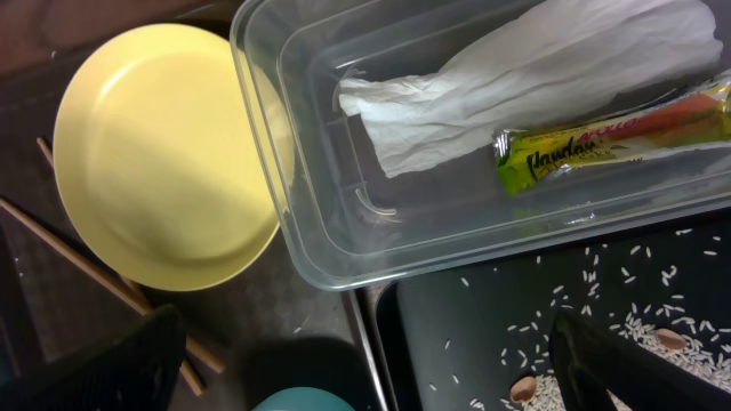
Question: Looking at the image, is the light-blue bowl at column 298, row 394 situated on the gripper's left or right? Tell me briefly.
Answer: I'm going with left.

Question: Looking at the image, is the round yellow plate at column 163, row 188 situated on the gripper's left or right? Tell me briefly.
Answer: I'm going with left.

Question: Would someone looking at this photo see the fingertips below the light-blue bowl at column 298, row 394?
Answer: No.

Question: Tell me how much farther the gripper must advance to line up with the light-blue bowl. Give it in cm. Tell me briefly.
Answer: Still 11.3cm.

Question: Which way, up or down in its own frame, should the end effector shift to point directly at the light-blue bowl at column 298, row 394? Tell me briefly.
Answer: Move the gripper down.

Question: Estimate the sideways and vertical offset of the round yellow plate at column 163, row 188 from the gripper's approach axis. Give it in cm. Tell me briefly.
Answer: The gripper should go 15.2cm to the left and 3.5cm down.

